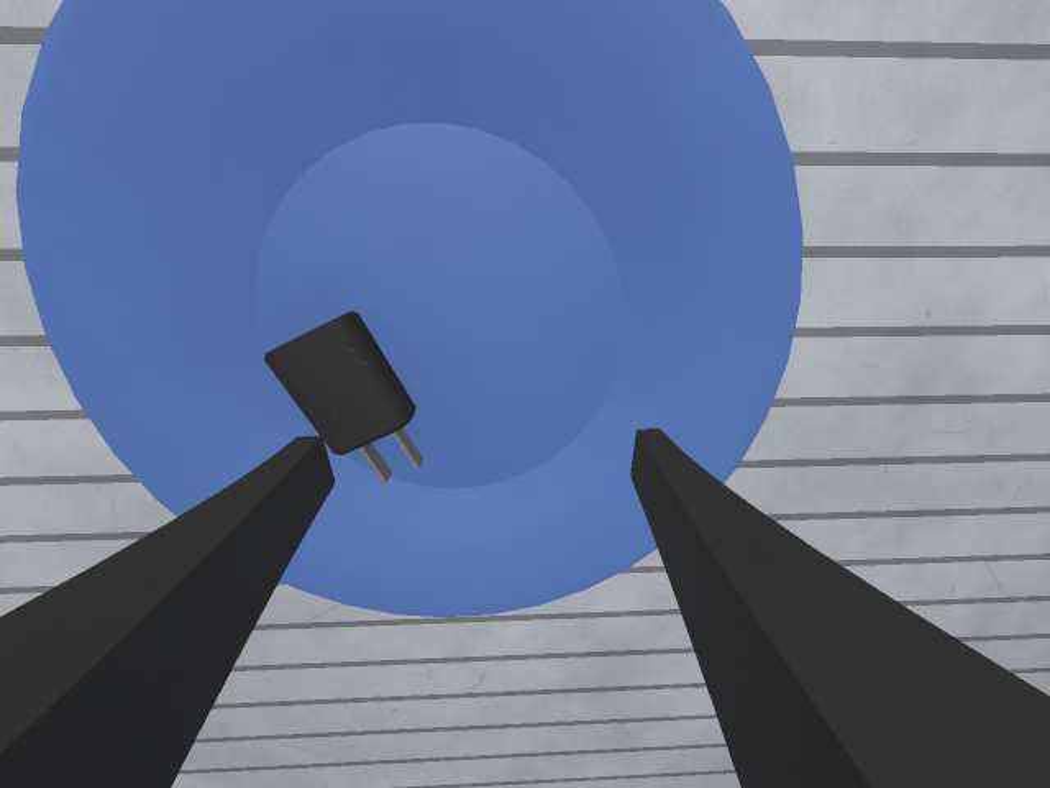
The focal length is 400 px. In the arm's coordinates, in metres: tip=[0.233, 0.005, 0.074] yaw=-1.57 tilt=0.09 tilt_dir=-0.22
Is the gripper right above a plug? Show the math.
Plug: at (346, 389)
Where the gripper would land: (488, 398)
Gap right in the picture ≈ -0.041 m
Gap up in the picture ≈ 0.011 m
Picture right, in the arm's axes = (cos(yaw), sin(yaw)) = (cos(-1.57), sin(-1.57)) = (0.001, -1.000)
Picture up, in the arm's axes = (-sin(yaw), cos(yaw)) = (1.000, 0.001)
Move = gap right × picture right + gap up × picture up = -0.041 × (0.001, -1.000) + 0.011 × (1.000, 0.001) = (0.011, 0.041) m
New position = tip + move = (0.233, 0.005) + (0.011, 0.041) = (0.244, 0.046) m
Distance to move = √(0.011² + 0.041²) = 0.042 m
Lined up (within 0.02 m)? 0.042 ≥ 0.02, so no
